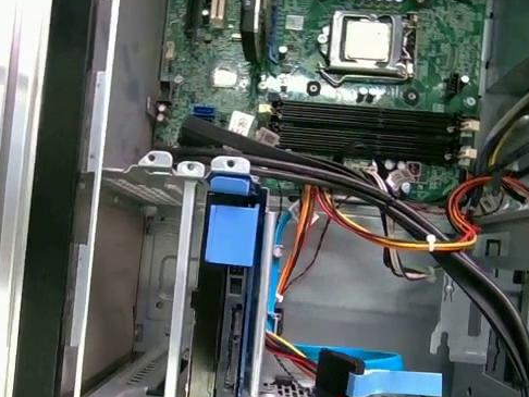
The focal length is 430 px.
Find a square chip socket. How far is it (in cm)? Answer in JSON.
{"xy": [364, 46], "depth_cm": 32.7}
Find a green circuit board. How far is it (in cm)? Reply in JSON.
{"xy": [206, 70], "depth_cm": 33.8}
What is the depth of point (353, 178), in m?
0.268
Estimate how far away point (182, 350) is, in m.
0.201
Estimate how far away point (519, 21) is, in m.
0.296
